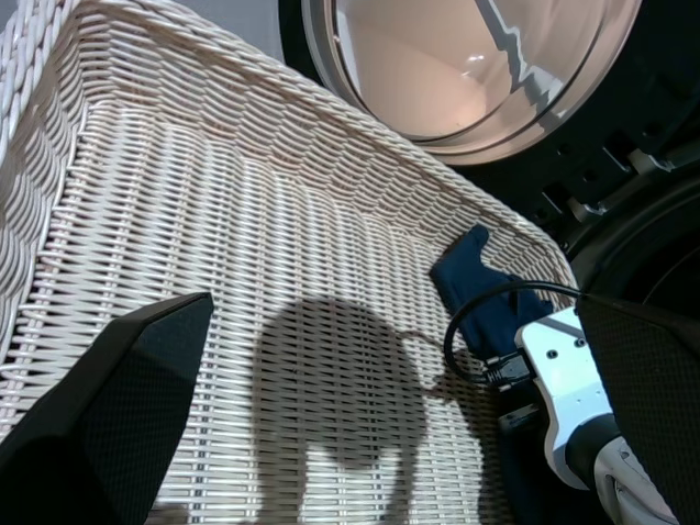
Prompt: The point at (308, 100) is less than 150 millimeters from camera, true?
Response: No

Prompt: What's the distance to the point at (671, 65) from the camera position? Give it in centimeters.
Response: 32.0 centimeters

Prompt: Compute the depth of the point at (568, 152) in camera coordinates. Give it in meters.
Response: 0.386 meters

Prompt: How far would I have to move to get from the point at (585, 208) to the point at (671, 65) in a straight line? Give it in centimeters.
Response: 12.9 centimeters

